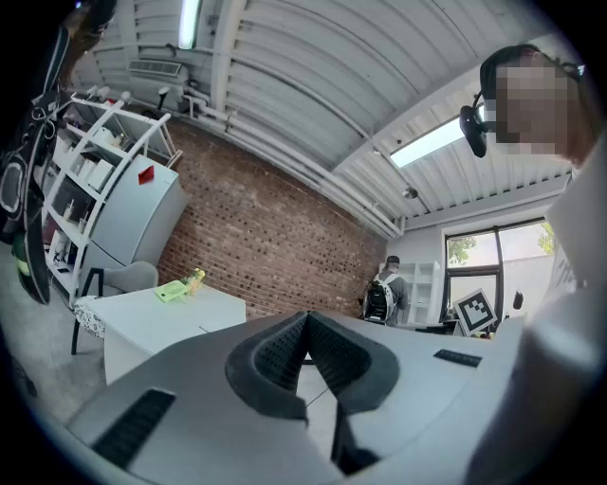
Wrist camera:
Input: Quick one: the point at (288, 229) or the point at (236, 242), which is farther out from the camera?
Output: The farther one is the point at (288, 229).
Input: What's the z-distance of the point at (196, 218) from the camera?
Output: Roughly 4.7 ft.
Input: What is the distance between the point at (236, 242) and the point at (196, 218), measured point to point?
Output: It's about 1.8 ft.
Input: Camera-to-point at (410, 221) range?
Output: The camera is 8.5 ft from the point at (410, 221).
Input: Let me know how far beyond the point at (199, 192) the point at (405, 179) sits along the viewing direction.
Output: The point at (405, 179) is farther by 1.1 ft.
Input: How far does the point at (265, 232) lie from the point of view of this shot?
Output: Looks like 5.9 ft.
